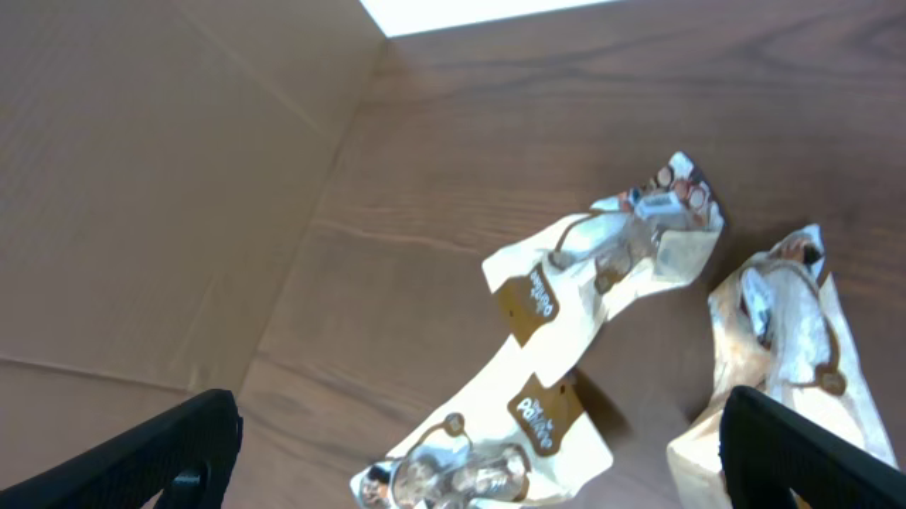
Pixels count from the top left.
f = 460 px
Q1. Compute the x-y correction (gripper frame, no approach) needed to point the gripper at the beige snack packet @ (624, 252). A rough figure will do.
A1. 0.15 m to the right; 0.10 m down

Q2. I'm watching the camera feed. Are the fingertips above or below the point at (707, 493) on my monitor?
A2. above

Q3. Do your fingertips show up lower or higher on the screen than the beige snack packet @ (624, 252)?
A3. lower

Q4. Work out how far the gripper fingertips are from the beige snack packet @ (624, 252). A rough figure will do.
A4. about 0.35 m

